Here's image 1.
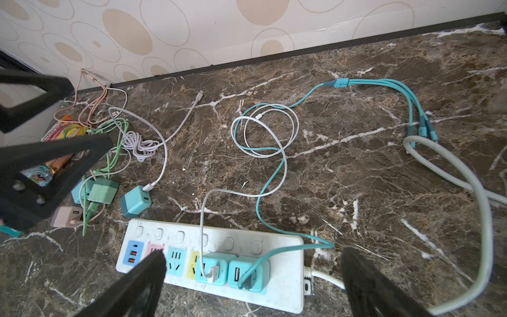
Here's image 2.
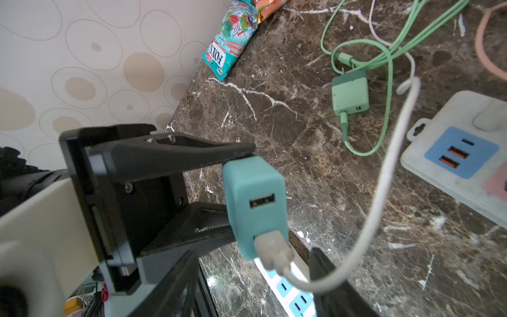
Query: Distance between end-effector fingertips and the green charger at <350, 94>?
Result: approx. 222 mm
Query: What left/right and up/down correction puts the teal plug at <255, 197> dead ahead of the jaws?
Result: 2 mm to the right / 36 mm up
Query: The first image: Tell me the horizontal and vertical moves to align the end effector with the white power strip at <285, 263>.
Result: 42 mm to the right / 126 mm down
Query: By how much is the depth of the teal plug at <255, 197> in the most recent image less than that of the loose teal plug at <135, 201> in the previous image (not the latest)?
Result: 252 mm
